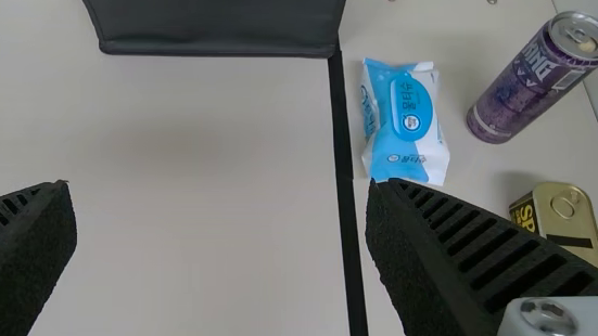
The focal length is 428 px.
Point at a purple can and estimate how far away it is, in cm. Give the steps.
Pixel: (533, 79)
Edge pixels: (516, 55), (557, 101)
Apparent size = √((557 - 516)² + (101 - 55)²) = 62 px
Real size ≈ 5.9 cm
Depth = focal length × real size / apparent size = 428 × 5.9 / 62 = 40.7 cm
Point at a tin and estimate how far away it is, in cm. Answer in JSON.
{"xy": [568, 219], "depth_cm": 40.9}
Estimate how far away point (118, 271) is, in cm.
42.4
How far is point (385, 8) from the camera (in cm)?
58.2
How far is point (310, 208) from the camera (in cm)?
45.6
